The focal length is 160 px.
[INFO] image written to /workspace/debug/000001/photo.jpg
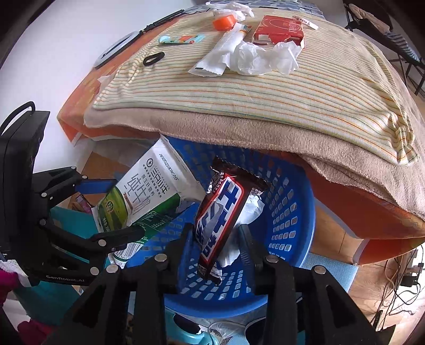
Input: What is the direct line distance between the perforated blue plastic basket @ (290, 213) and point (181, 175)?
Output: 0.155 m
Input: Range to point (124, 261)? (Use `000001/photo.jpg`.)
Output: 0.144 m
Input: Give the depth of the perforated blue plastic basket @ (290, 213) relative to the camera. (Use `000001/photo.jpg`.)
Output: 0.207 m
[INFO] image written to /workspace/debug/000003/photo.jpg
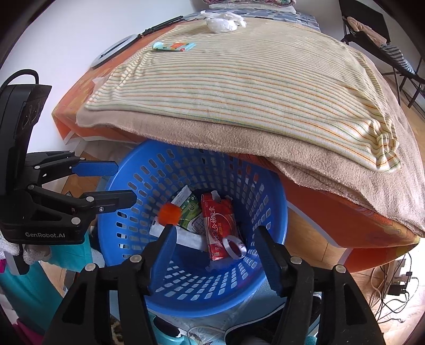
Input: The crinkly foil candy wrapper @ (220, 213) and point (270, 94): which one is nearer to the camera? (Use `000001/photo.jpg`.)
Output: the crinkly foil candy wrapper @ (220, 213)
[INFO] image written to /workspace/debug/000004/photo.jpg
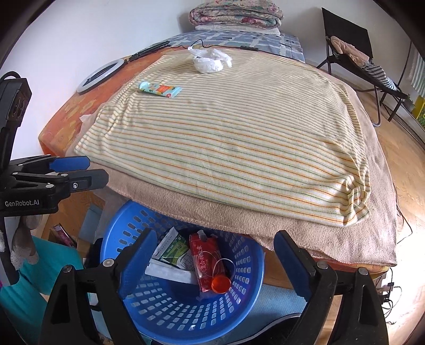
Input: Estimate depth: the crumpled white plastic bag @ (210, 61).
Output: 0.282 m
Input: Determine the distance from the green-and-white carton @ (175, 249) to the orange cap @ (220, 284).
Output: 0.139 m
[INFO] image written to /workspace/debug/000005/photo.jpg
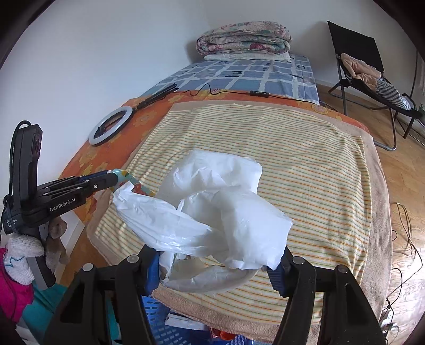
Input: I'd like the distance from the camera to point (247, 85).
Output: 0.626 m
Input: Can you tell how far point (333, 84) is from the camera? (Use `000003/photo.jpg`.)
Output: 0.147 m
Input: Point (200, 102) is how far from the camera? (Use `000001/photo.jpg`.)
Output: 0.153 m
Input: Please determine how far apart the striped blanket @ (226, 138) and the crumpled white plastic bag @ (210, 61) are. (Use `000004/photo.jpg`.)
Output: 0.216 m
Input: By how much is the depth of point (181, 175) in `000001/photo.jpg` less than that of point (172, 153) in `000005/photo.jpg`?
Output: 0.228 m
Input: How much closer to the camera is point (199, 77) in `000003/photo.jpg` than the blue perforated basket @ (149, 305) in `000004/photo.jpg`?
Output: 0.042 m
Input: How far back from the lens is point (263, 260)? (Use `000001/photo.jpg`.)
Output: 0.078 m
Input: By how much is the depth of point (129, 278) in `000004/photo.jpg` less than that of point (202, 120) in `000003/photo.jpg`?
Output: 0.087 m
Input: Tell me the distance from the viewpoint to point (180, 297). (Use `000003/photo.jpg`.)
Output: 0.171 m
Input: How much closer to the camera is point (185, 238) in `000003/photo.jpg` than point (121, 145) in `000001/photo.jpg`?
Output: 0.291 m
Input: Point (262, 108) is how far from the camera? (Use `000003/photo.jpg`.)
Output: 0.145 m
